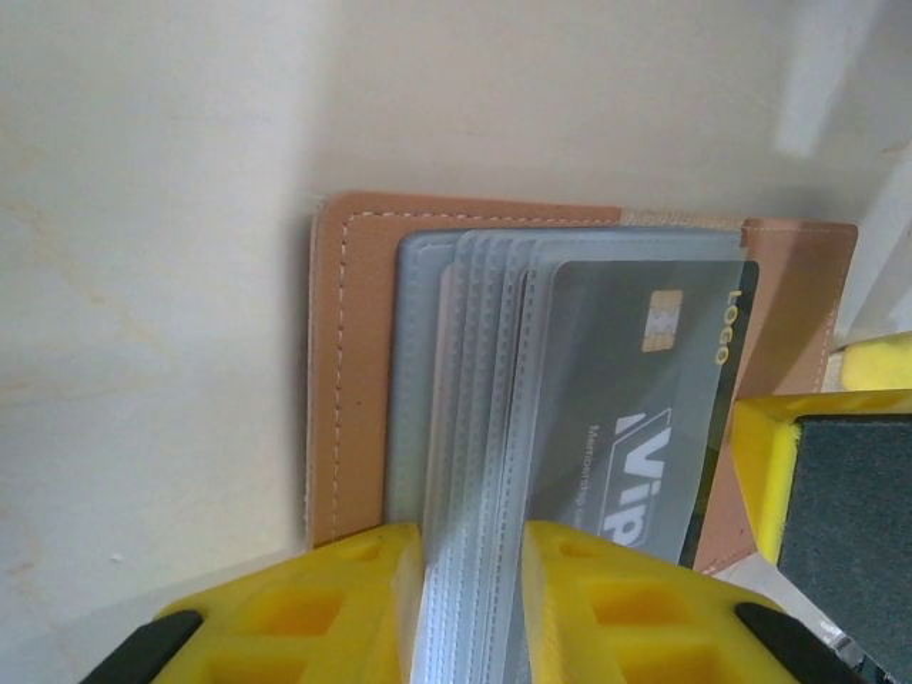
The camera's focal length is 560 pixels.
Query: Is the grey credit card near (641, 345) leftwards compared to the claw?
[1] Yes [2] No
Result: [2] No
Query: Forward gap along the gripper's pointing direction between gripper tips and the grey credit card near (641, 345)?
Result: 1.8 cm.
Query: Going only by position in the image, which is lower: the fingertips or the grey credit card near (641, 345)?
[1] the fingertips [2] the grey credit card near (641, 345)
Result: [1] the fingertips
